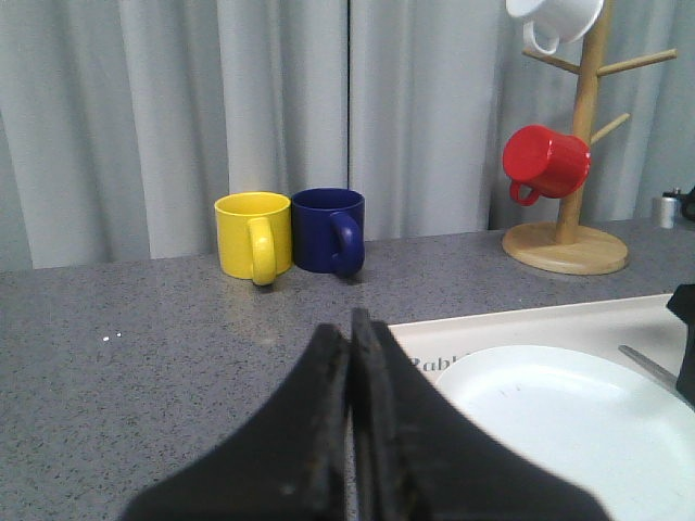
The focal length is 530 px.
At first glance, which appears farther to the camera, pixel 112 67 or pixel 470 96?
pixel 470 96

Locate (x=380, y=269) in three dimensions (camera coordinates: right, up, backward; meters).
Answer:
(0.039, -0.040, -0.644)

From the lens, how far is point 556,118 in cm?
72.7

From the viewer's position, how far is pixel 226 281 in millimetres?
619

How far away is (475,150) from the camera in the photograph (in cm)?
71.0

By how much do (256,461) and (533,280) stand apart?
1.938 feet

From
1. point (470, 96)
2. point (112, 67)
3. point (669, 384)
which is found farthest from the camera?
point (470, 96)

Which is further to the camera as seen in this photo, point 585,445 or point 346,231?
point 346,231

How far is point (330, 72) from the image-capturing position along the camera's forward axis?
63.9cm

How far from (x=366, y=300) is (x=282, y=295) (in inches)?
3.62

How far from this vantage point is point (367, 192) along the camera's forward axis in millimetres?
702

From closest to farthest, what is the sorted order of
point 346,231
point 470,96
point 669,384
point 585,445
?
point 585,445 < point 669,384 < point 346,231 < point 470,96

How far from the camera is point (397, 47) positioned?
2.140ft

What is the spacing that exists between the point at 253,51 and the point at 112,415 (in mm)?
416

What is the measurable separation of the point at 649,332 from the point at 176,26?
589 millimetres

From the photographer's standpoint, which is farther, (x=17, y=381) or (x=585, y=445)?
(x=17, y=381)

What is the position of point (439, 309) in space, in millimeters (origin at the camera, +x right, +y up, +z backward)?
(94, -76, -551)

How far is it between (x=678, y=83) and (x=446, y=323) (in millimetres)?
537

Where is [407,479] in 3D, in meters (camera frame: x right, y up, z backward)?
(0.007, -0.029, -0.064)

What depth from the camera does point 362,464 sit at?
101mm

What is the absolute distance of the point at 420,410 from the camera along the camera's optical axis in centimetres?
7.9

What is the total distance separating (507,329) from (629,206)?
414 millimetres

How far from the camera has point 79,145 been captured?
2.095 feet
